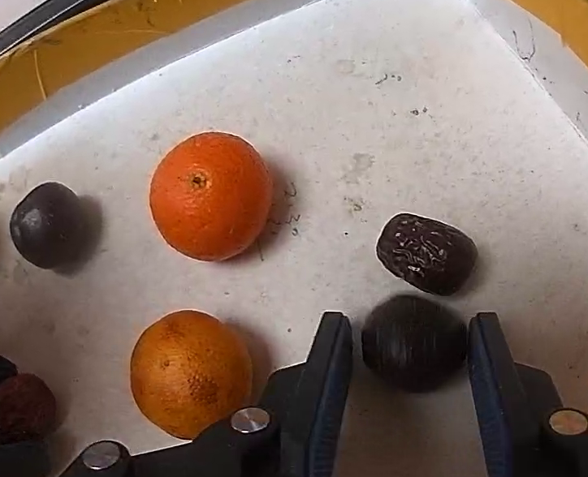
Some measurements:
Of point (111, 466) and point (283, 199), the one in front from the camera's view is point (111, 466).
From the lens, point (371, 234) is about 14.1 cm away.
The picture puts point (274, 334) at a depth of 13.6 cm.
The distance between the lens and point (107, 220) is 16.1 cm.
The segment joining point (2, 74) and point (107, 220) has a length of 6.8 cm.
